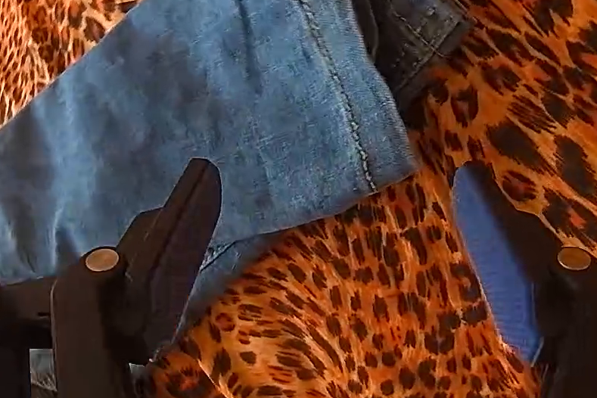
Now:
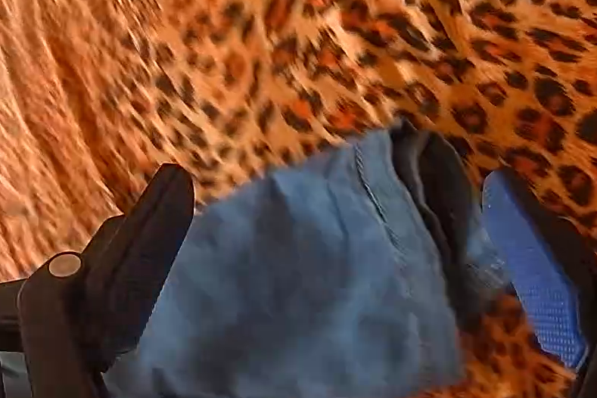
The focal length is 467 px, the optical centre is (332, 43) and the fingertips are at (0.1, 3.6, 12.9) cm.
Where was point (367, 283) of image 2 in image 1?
[280, 60]
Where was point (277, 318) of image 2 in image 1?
[184, 130]
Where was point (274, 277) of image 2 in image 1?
[181, 76]
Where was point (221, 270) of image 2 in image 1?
[129, 82]
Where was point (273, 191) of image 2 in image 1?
out of view
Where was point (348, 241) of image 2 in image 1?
[250, 9]
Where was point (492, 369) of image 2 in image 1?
[448, 180]
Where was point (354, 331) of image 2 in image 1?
[271, 132]
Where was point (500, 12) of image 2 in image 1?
out of view
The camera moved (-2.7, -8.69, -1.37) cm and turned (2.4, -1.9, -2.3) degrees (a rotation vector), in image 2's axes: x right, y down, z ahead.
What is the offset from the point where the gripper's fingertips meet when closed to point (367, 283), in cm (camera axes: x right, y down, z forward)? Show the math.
Match in image 1: (280, 60)
Lens distortion: too large to triangulate
Depth by eye ≈ 17.1 cm
Right of the camera ≈ 1.4 cm
Down from the camera ≈ 9.7 cm
From the fingertips = (right, down, depth) − fingertips = (1.4, 9.7, 17.1) − (0.1, 3.6, 12.9) = (1.3, 6.1, 4.2) cm
Between the fingers? no
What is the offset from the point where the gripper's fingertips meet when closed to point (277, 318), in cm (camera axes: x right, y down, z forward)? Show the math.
Match in image 1: (184, 130)
Lens distortion: too large to triangulate
Depth by eye ≈ 17.9 cm
Right of the camera ≈ -2.4 cm
Down from the camera ≈ 12.1 cm
From the fingertips = (right, down, depth) − fingertips = (-2.4, 12.1, 17.9) − (0.1, 3.6, 12.9) = (-2.5, 8.5, 5.0) cm
Between the fingers? no
